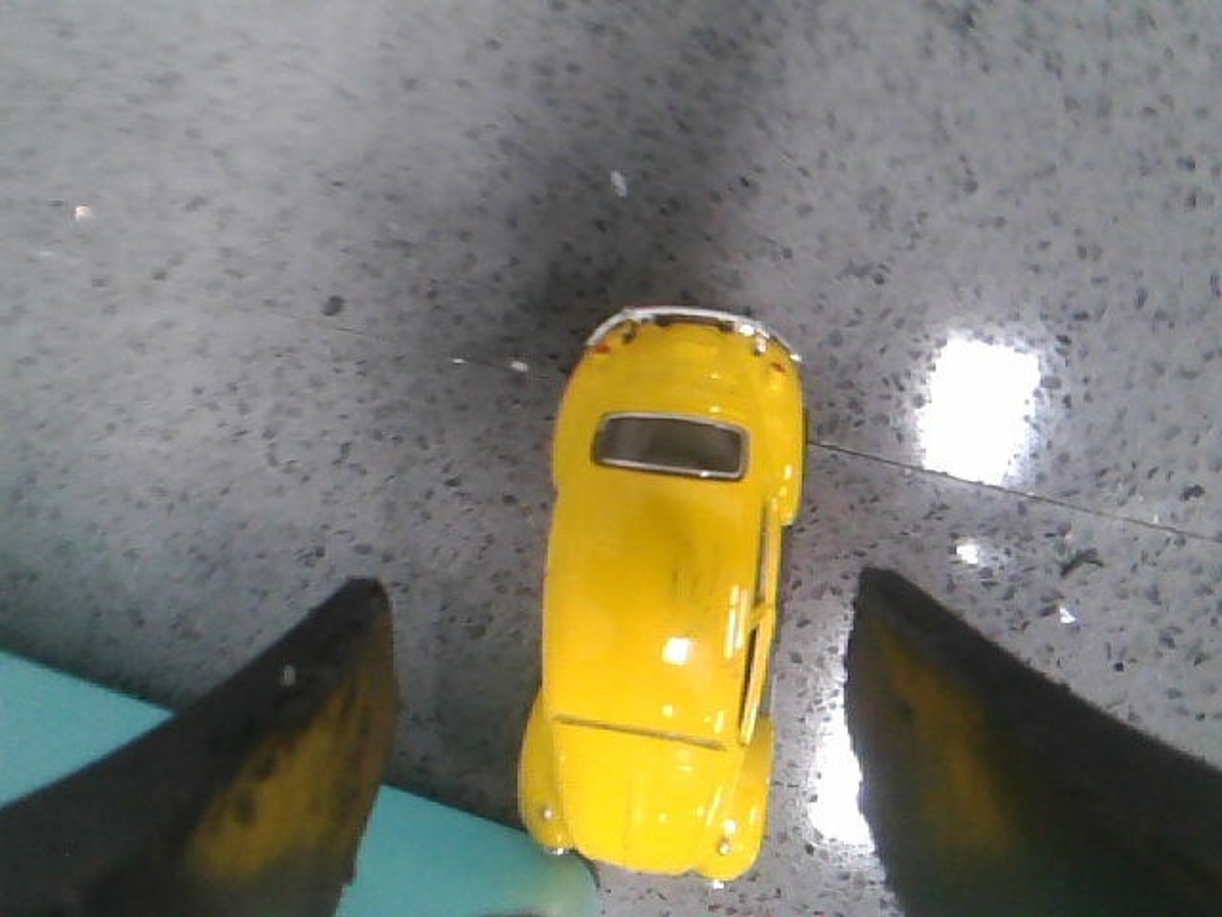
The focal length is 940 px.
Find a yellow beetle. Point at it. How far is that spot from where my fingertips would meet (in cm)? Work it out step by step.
Where the fingertips would meet: pixel (609, 688), depth ≈ 11.6 cm
Yellow beetle: pixel (680, 428), depth ≈ 15.9 cm
Forward = object depth - fingertip depth = 15.9 - 11.6 = 4.3 cm
Right of the fingertips ≈ 1.2 cm
Down from the fingertips ≈ -3.2 cm
Total distance = √(forward² + right² + down²) = √(4.3² + 1.2² + (-3.2)²) = 5.5 cm
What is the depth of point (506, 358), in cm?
19.3
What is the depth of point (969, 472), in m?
0.180
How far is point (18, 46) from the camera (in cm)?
20.3
